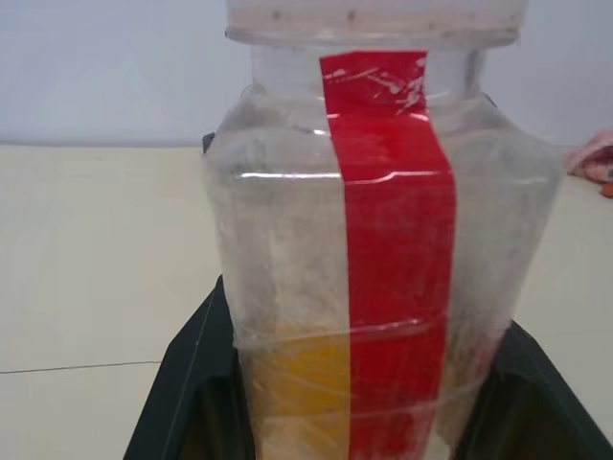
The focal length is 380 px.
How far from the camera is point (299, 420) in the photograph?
65 mm

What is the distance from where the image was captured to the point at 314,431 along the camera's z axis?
0.213 feet

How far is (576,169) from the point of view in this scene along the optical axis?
47.8cm

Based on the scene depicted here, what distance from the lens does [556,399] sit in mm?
60

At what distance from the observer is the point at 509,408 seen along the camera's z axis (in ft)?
0.21

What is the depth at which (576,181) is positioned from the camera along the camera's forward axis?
47.1 cm

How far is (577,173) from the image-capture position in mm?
482

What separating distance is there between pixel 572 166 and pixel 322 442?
54.1cm

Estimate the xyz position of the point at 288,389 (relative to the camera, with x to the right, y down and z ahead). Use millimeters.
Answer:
(-3, 27, 64)

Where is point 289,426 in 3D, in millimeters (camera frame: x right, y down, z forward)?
(-3, 34, 66)

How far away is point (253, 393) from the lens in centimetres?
6.6

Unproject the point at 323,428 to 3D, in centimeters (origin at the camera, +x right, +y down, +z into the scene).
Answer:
(0.3, 3.4, 6.5)

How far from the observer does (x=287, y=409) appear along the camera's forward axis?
0.07m
